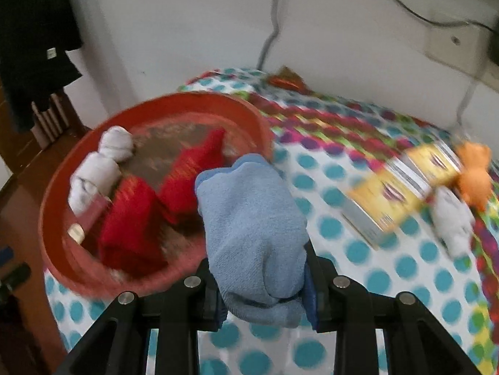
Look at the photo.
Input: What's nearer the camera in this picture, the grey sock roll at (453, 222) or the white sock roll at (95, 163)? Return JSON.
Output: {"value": "grey sock roll"}
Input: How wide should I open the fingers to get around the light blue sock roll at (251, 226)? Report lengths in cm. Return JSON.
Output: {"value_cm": 4.5}
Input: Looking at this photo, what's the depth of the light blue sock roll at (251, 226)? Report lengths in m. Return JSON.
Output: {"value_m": 0.092}
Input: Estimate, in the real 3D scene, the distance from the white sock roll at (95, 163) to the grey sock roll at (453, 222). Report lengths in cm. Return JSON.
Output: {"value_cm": 39.9}
